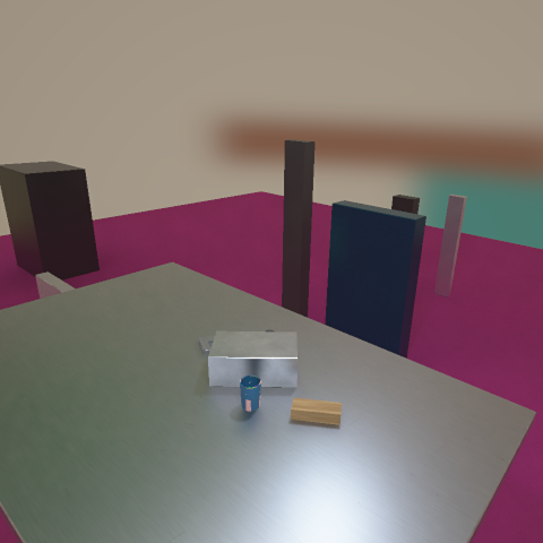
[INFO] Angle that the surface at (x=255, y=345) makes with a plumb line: 90°
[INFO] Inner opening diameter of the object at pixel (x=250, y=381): 3.6 cm
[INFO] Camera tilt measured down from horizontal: 21°
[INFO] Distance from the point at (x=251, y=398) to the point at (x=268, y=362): 8.3 cm
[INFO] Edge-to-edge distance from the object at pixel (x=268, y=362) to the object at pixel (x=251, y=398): 3.6 cm
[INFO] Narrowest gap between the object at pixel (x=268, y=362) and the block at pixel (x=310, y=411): 6.0 cm
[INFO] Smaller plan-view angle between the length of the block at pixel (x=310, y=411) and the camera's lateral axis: 11°
